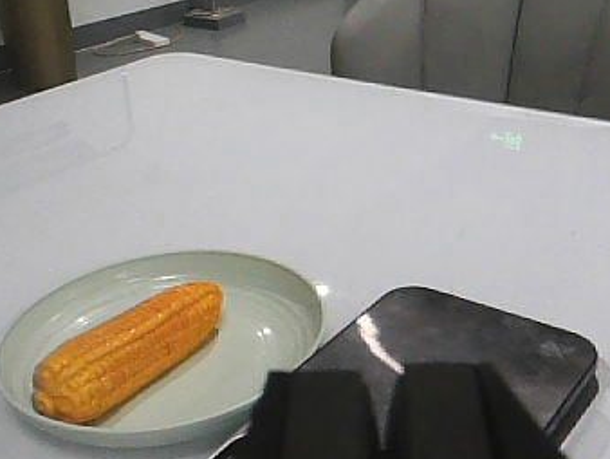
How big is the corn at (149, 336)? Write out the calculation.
Physical span ~ 13.1 cm
Edge pixels: (36, 409), (221, 290)
Span in the image = sqrt((221 - 36)**2 + (409 - 290)**2) = 220 px
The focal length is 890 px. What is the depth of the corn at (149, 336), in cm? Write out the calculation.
Depth = focal length * physical span / span in the image = 890 * 13.1 / 220 = 53.0 cm
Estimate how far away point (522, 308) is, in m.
0.60
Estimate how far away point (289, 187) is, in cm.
80.4
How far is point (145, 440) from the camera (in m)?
0.46
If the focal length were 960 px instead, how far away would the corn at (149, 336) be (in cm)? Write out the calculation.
Depth = focal length * physical span / span in the image = 960 * 13.1 / 220 = 57.2 cm
